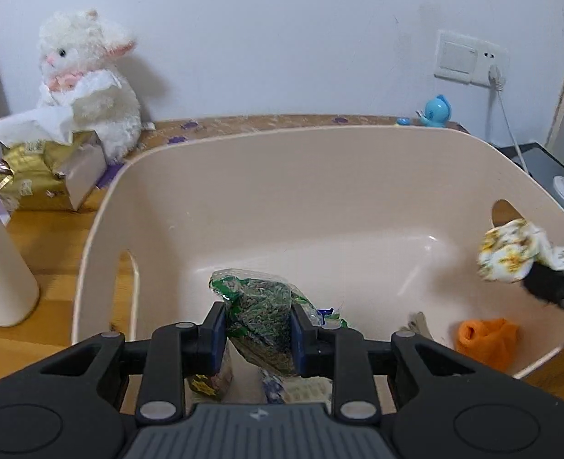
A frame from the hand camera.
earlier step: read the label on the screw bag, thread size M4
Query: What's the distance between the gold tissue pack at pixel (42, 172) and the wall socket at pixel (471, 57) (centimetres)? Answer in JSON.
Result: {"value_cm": 70.1}
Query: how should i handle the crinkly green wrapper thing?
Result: pinch it gently so the thin wrapper doesn't get crushed or torn.
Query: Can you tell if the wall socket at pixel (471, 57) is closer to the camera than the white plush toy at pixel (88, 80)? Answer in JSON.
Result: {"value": false}
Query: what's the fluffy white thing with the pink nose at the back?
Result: a plush toy
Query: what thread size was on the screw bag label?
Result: the label said M4.
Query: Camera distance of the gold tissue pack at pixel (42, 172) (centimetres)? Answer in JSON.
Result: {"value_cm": 32.5}
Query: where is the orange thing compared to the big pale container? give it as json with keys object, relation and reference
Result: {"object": "orange thing", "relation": "in", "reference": "big pale container"}
